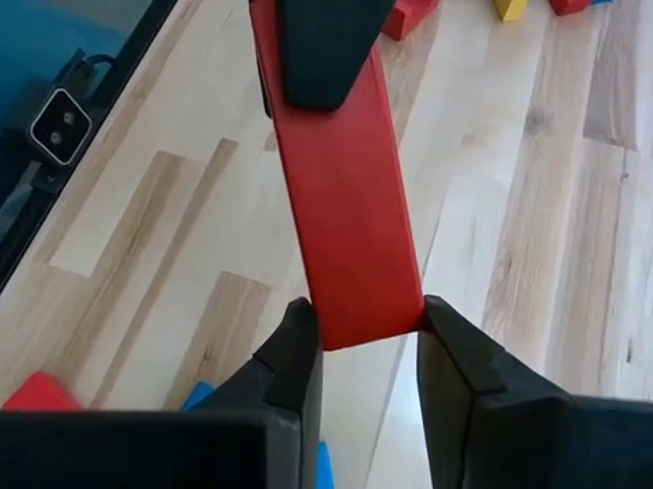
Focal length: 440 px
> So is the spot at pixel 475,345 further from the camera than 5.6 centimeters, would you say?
yes
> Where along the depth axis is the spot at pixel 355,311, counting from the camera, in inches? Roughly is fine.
~4 inches
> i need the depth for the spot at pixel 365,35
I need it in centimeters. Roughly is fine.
~8 centimeters
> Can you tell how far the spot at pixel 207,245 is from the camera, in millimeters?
~312 millimeters
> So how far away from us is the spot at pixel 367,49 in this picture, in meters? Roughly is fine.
~0.08 meters
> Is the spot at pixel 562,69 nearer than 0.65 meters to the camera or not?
yes
